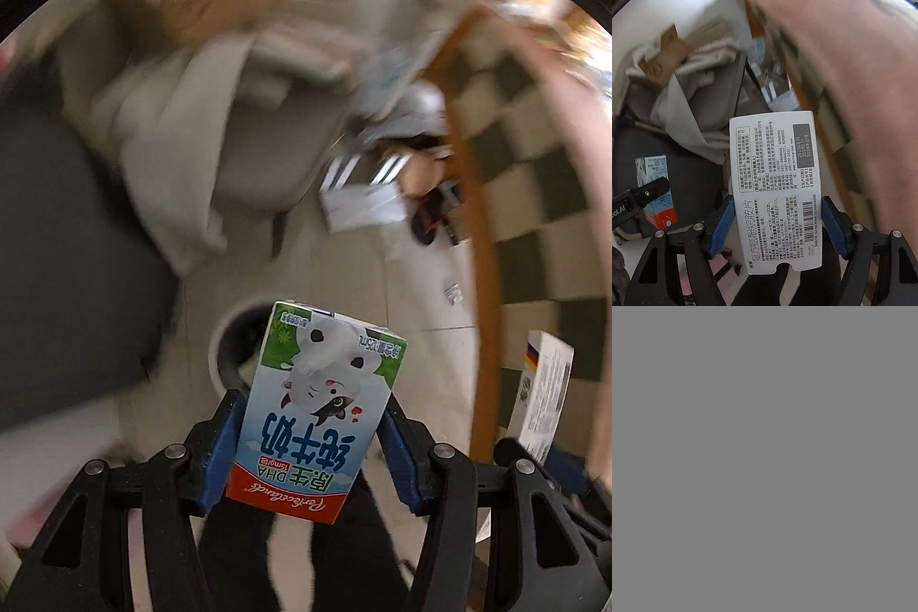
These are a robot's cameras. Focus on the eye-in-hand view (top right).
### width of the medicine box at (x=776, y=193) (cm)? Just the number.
6.8

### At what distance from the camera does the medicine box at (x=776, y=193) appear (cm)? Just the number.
10.8

